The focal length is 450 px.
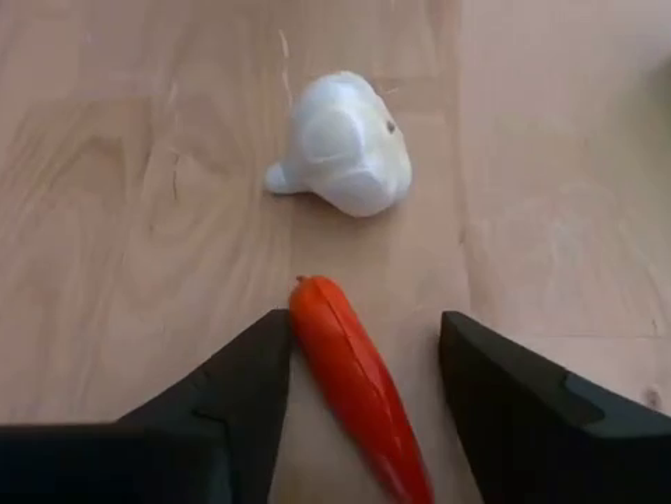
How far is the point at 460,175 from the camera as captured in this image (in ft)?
0.351

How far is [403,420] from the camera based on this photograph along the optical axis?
76 millimetres

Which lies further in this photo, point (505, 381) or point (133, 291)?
point (133, 291)

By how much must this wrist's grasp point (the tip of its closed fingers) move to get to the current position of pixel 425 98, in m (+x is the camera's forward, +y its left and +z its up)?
(0.009, -0.015, 0.058)

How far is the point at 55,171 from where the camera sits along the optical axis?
11.4 centimetres

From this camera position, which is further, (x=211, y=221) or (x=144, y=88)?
(x=144, y=88)

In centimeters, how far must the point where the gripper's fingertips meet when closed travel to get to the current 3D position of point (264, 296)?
2.9

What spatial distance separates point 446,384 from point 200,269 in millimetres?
55

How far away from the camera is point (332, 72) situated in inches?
5.05

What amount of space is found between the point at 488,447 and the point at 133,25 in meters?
0.149

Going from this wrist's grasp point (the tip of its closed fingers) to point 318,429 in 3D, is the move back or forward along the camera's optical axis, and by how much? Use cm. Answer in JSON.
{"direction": "back", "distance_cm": 2.8}

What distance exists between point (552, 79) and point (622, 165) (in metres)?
0.030

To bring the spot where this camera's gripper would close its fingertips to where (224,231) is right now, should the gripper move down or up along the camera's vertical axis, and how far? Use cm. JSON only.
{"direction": "up", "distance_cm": 2.3}

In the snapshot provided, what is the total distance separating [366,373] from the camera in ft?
0.252

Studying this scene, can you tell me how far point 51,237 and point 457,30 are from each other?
0.123m

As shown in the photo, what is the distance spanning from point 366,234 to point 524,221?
3.5cm

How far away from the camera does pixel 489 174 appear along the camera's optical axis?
0.107 metres

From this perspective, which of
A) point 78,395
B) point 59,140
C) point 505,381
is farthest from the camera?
point 59,140

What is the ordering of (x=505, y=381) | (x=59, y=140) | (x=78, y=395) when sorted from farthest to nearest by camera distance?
(x=59, y=140), (x=78, y=395), (x=505, y=381)

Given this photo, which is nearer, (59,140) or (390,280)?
(390,280)

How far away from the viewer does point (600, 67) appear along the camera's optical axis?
123mm

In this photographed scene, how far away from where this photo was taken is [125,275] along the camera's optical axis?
0.100m

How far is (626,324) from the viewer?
0.090 m

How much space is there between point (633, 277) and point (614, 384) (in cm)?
2.4

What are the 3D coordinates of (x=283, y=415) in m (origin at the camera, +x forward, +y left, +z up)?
(0.083, 0.010, -0.030)

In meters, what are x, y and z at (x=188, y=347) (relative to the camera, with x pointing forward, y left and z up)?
(0.091, 0.030, -0.019)

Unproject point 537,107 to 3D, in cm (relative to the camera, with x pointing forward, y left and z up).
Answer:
(11.6, -5.1, 3.6)
